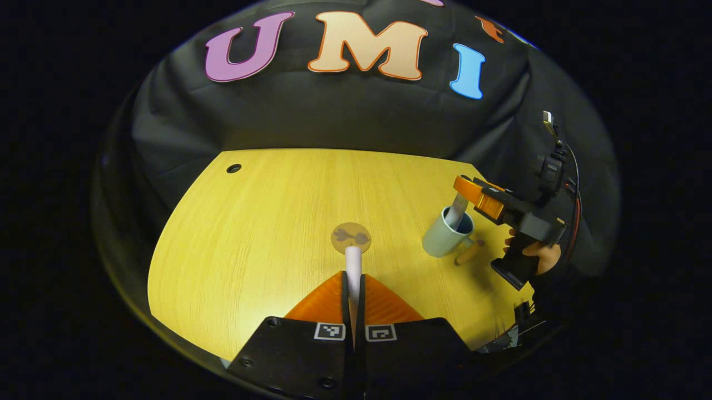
Distance between the spot at (486,168) and the spot at (485,254) please
Give it in inches. Tell me briefly. I get 25.4 inches.
what is distance between the spot at (217,175) and the spot at (384,134)
Give it in inches. Tell me briefly. Around 24.5 inches.
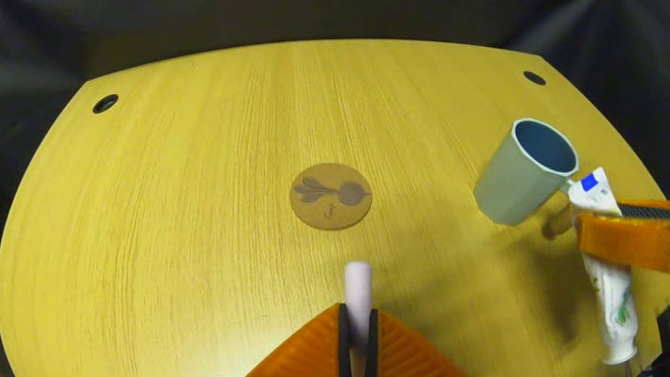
Distance between the spot at (569,288) and the spot at (135,302) please
Give it in inches. Tell me briefly. I get 14.4 inches.
what is distance between the spot at (307,102) and the spot at (567,24)
Give it in inches. Tell me briefly. Around 24.7 inches.
